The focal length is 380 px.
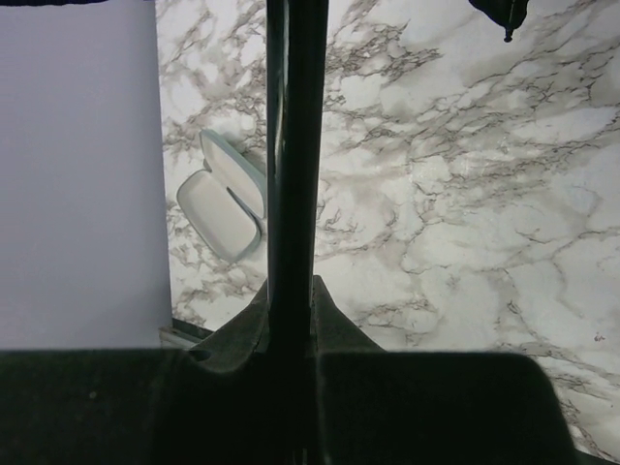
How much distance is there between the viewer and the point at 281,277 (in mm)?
97

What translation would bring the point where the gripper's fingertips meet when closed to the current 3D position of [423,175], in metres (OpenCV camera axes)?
(0.126, -0.083, 0.261)

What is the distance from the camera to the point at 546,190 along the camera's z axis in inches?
13.33

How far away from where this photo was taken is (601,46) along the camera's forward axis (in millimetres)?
306

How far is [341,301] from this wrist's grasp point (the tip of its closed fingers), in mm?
355

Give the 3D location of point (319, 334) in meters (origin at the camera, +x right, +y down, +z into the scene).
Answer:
(0.002, 0.023, 0.087)

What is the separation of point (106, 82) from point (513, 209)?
0.71 metres

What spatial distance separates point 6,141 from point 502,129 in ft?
2.29

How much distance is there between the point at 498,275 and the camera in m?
0.37

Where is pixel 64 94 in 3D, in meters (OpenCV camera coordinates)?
(-0.425, -0.240, 0.643)

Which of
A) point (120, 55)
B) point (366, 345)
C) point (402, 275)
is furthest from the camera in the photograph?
point (120, 55)

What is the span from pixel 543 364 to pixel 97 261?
70.1cm

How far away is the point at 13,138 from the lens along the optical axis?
0.59 m

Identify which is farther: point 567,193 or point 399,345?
point 399,345

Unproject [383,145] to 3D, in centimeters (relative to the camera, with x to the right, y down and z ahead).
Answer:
(8.1, -10.2, 43.8)

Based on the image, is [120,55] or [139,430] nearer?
[139,430]

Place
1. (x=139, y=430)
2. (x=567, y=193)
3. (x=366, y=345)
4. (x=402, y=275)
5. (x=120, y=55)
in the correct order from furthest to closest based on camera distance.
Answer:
(x=120, y=55)
(x=402, y=275)
(x=567, y=193)
(x=366, y=345)
(x=139, y=430)

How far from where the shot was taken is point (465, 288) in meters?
0.39

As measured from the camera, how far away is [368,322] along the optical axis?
1.547 ft

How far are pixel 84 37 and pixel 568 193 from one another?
777mm

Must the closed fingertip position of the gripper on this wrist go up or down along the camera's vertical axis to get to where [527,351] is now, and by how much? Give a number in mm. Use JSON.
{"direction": "down", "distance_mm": 92}

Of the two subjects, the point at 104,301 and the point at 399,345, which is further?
the point at 104,301

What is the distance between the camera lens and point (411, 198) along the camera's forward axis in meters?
0.42

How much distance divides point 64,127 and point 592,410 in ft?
2.67

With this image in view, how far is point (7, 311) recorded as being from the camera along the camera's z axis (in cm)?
59.3

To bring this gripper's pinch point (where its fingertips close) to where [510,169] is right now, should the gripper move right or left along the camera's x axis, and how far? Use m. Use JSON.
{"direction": "right", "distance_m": 0.192}

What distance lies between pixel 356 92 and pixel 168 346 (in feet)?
2.06
